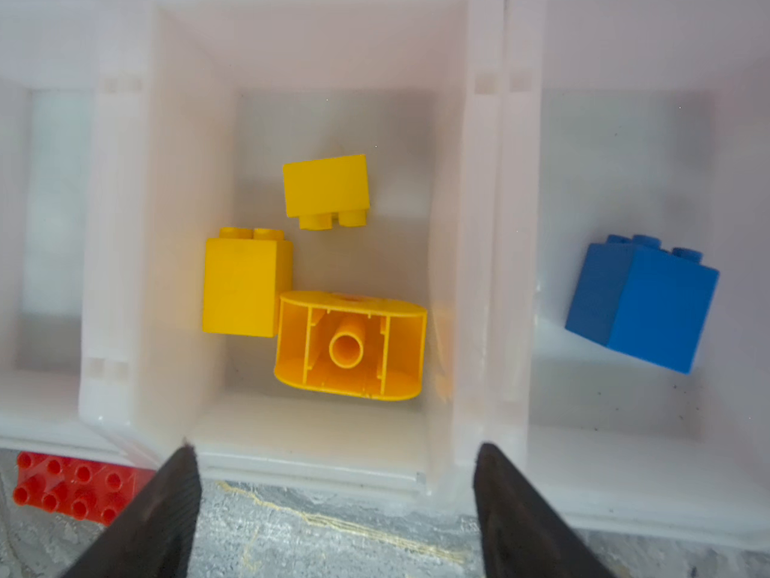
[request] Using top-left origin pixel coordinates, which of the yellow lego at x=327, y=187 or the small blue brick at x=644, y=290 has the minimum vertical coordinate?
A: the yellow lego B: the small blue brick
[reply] A: the yellow lego
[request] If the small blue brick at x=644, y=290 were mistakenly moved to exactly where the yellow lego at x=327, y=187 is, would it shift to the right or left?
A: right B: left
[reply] B: left
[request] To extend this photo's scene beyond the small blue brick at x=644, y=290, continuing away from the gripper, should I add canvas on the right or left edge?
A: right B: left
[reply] A: right
